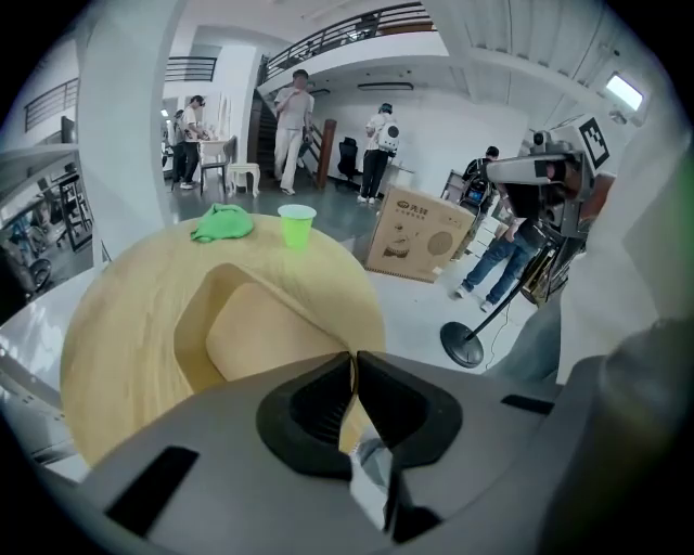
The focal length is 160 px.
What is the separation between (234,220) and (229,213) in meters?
0.031

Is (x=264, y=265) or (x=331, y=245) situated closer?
(x=264, y=265)

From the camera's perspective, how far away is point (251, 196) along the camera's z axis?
6.402 feet

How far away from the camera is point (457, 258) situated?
238.9 centimetres

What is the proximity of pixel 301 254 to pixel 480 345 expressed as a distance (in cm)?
159.6

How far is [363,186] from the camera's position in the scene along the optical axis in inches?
110.33

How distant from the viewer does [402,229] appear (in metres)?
1.313

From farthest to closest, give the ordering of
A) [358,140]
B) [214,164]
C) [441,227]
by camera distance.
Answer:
[358,140]
[214,164]
[441,227]

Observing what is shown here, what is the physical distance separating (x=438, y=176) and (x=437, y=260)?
224.9 centimetres

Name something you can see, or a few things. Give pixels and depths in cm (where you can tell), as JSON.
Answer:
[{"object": "crumpled green cloth", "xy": [222, 222], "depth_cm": 32.2}, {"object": "light wooden open-topped container", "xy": [258, 330]}, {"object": "round wooden table", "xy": [114, 325]}, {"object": "green cup", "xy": [296, 226], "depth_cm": 30.6}]

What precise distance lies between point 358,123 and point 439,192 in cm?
246.5

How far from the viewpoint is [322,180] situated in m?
2.990

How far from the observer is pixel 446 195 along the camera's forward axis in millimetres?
2689

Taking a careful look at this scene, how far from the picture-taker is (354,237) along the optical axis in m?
1.558

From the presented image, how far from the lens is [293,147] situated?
6.747ft

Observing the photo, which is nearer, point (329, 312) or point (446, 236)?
point (329, 312)

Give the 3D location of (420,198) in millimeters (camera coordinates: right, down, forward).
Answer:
(548, -581, 1130)

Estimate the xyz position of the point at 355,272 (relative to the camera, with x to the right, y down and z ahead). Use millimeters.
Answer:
(13, -4, 323)
